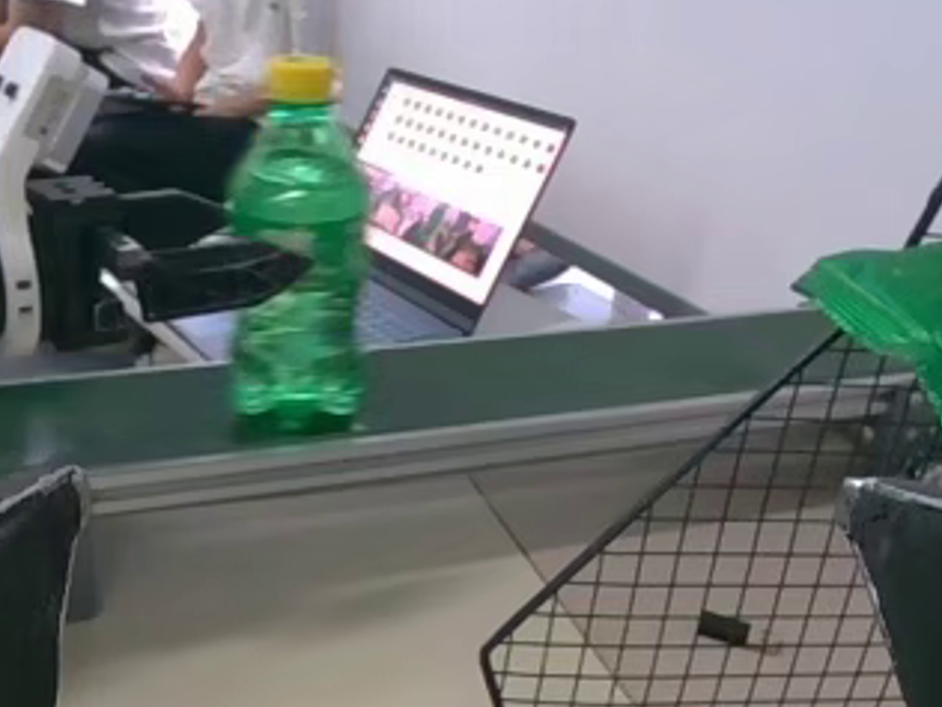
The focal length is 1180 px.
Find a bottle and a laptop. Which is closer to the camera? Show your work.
Bottle: pixel (302, 198), depth ≈ 45.5 cm
Laptop: pixel (460, 162), depth ≈ 115.0 cm
Comparison: 45.5 < 115.0
Closer: bottle
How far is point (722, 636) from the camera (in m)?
0.486
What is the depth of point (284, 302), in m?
0.478
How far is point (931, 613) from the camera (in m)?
0.089
